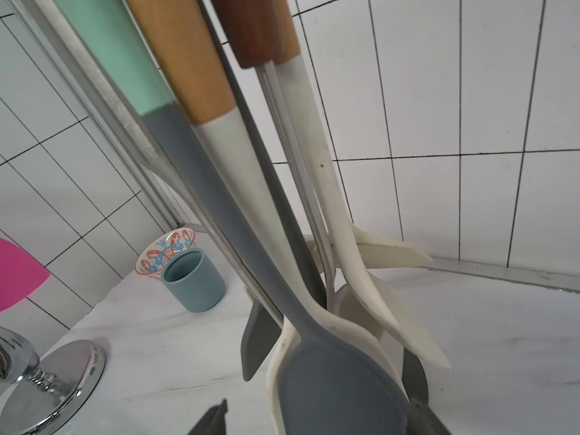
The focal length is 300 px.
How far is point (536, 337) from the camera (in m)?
0.299
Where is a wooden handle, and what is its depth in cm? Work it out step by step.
Position in the image: (201, 71)
Endpoints: (157, 59), (209, 31)
Size in pixels = √((209 - 157)² + (59 - 31)²) = 59 px
Physical size ≈ 1.7 cm
Depth = focal length · physical size / size in pixels = 300 · 1.7 / 59 = 8.6 cm
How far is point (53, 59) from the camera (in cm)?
54.3
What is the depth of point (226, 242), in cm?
12.2
